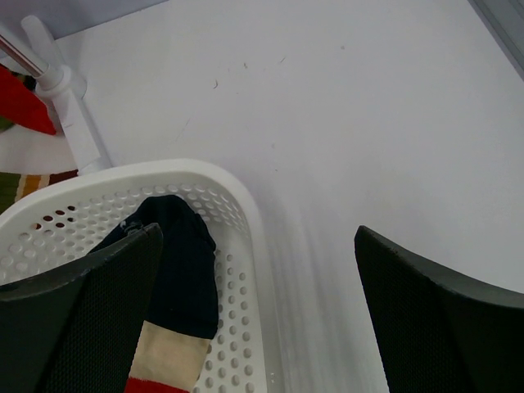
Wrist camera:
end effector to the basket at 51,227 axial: 7 cm
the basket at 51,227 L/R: Left
